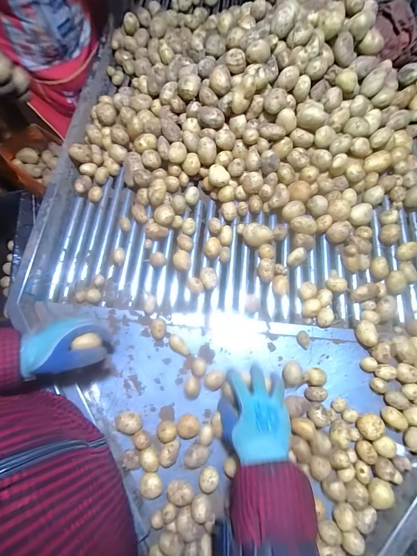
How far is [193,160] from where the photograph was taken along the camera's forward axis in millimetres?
581

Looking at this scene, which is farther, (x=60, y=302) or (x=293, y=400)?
(x=60, y=302)

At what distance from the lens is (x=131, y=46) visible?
730 millimetres

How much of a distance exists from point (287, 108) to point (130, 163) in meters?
0.383

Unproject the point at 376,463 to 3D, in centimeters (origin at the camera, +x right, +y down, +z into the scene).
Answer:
(28.7, 31.5, 41.2)

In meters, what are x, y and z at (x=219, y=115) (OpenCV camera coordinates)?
(0.024, -0.369, 0.547)

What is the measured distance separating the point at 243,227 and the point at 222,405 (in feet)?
1.233

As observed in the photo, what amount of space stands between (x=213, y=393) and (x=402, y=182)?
0.653m

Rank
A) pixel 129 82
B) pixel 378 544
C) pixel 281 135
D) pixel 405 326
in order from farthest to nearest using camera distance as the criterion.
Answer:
pixel 129 82
pixel 281 135
pixel 405 326
pixel 378 544

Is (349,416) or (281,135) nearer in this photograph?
(349,416)

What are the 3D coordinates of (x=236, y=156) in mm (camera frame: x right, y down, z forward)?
(68, -301, 595)

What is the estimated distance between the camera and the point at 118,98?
0.646 meters

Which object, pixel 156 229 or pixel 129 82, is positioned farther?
pixel 129 82

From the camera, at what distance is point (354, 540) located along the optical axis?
14.91 inches

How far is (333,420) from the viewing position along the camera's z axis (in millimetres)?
443

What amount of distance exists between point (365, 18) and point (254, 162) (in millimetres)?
361

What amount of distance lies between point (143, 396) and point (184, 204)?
423 mm

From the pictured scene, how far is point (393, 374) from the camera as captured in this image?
0.450 metres

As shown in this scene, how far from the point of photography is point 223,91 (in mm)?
542

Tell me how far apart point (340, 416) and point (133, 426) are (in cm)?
38.3

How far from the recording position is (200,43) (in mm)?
664

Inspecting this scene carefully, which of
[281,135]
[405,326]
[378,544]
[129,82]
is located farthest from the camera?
[129,82]

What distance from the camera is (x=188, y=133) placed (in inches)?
22.47
